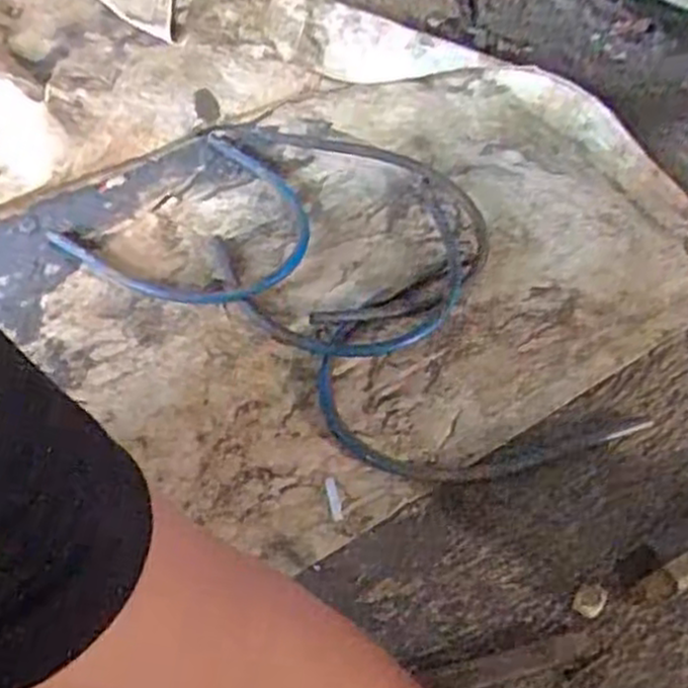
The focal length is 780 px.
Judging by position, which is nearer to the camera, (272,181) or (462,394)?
(462,394)

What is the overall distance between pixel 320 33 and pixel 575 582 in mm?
722

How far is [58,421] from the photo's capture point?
214 millimetres

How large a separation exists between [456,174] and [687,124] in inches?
16.76

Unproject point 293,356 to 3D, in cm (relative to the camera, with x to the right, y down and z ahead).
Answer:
(-4.6, 1.2, 71.9)

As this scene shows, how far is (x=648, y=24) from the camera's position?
1113 millimetres

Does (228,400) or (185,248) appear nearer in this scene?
(228,400)

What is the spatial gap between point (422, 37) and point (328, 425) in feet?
1.72

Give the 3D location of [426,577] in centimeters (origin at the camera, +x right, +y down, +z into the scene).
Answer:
(6.4, 18.3, 60.8)

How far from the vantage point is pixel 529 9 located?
116.4 cm

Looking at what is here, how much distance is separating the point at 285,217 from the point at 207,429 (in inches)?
10.65

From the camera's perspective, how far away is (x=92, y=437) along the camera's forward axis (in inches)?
8.65

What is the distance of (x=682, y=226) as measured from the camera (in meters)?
0.88

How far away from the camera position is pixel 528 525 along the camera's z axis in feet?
2.10

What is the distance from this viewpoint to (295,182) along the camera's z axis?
860 millimetres

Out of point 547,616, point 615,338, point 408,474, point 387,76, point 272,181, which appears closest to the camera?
point 547,616

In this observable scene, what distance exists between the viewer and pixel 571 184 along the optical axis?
903 mm

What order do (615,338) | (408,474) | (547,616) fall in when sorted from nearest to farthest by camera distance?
(547,616)
(408,474)
(615,338)

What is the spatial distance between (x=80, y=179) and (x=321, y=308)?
0.998ft

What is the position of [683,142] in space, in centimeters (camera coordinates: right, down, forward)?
(46.2, -27.4, 113.1)

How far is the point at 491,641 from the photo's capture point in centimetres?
57.8

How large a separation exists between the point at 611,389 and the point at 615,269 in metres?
0.15
